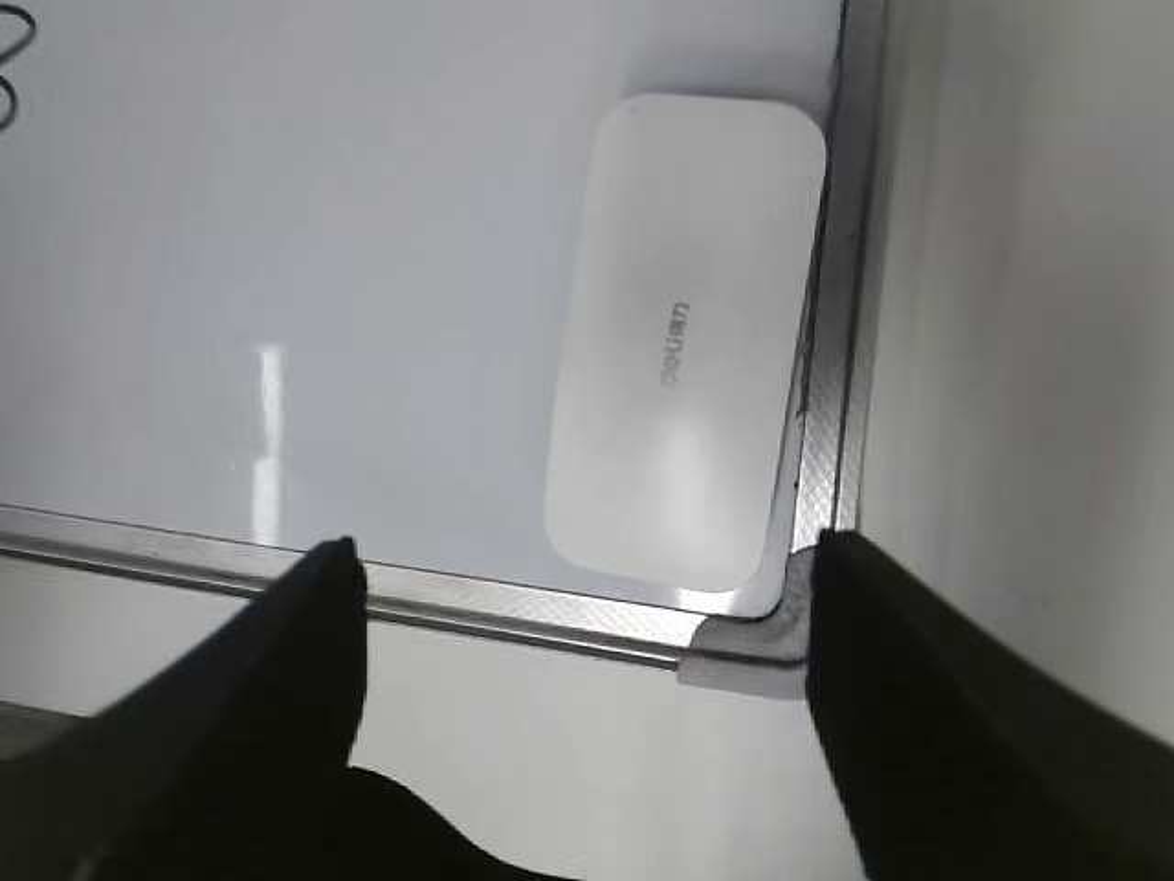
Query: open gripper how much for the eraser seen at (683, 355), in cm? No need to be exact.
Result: A grasp on the eraser seen at (683, 355) requires a jaw opening of about 6 cm.
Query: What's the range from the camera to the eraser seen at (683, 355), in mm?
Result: The range from the camera to the eraser seen at (683, 355) is 245 mm.
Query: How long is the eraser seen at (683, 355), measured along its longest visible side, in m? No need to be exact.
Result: The length of the eraser seen at (683, 355) is about 0.14 m.
